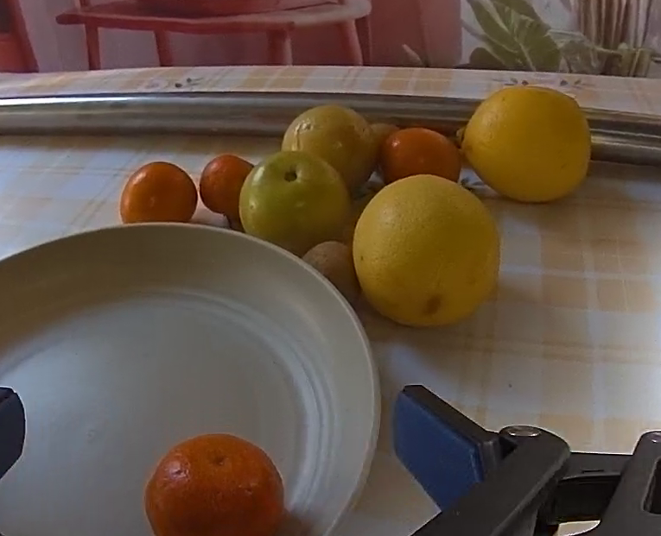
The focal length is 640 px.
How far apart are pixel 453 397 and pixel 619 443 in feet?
0.205

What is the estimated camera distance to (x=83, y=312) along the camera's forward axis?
0.261 meters

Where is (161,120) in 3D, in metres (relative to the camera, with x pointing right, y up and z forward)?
(-0.105, 0.093, 0.387)

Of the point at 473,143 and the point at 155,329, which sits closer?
the point at 155,329

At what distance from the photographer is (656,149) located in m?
0.310

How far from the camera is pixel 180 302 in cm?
26.0

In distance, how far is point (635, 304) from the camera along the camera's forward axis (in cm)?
24.7

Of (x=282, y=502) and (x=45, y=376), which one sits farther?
(x=45, y=376)

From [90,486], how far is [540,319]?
0.178m

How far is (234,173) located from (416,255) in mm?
116

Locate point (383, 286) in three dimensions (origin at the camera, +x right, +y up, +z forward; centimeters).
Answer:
(1.9, -0.6, 22.7)

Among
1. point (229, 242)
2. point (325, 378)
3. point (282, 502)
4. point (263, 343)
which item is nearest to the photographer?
point (282, 502)

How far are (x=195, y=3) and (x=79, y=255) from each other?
62.9cm

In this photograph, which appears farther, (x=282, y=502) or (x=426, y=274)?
(x=426, y=274)

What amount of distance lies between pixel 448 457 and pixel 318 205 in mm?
165

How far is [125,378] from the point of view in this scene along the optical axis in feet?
0.766

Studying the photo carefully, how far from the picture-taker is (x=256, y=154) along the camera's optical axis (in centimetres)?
36.7

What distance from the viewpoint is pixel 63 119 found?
40.8 cm

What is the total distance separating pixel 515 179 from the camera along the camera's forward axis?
0.950 feet

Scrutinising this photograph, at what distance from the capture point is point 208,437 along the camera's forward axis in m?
0.173

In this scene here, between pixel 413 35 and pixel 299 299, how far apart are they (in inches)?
23.51

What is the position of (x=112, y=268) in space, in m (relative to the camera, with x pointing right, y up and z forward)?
(-0.093, -0.001, 0.267)

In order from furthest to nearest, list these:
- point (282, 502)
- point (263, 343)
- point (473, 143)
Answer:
point (473, 143) > point (263, 343) > point (282, 502)
